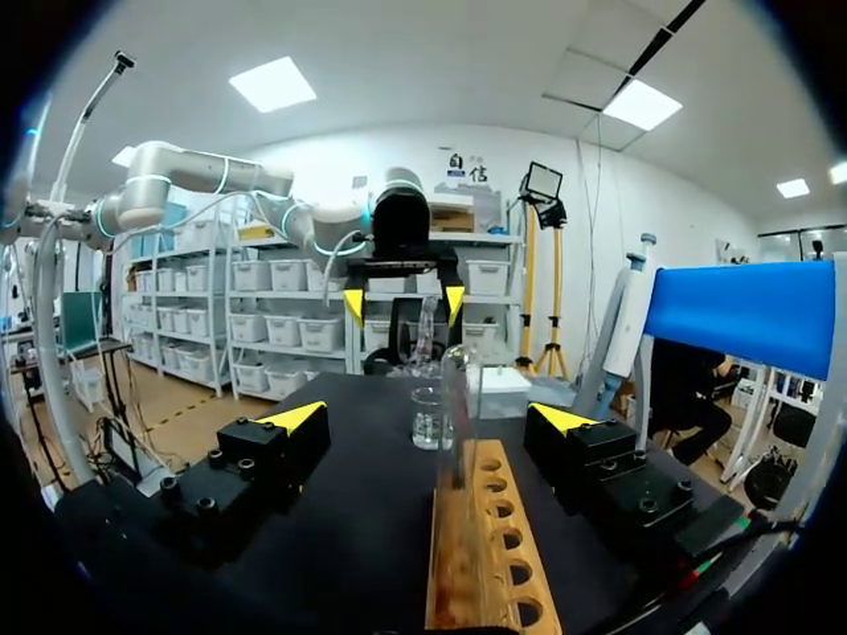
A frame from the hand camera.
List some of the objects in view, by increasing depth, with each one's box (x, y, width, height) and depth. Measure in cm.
white plastic storage bin: [462, 323, 36, 29], 182.4 cm
white plastic storage bin: [467, 259, 43, 37], 182.7 cm
white plastic storage bin: [299, 318, 44, 35], 183.2 cm
white plastic storage bin: [232, 261, 39, 30], 185.1 cm
white box: [364, 319, 26, 34], 185.3 cm
white box: [416, 270, 26, 26], 185.8 cm
white plastic storage bin: [265, 365, 41, 35], 186.3 cm
white box: [368, 278, 37, 16], 186.6 cm
white plastic storage bin: [265, 315, 37, 33], 186.8 cm
white plastic storage bin: [269, 259, 37, 32], 187.8 cm
white plastic storage bin: [306, 261, 35, 31], 188.5 cm
white plastic storage bin: [229, 314, 38, 29], 189.2 cm
white plastic storage bin: [234, 361, 35, 32], 190.7 cm
white plastic storage bin: [185, 261, 40, 31], 191.4 cm

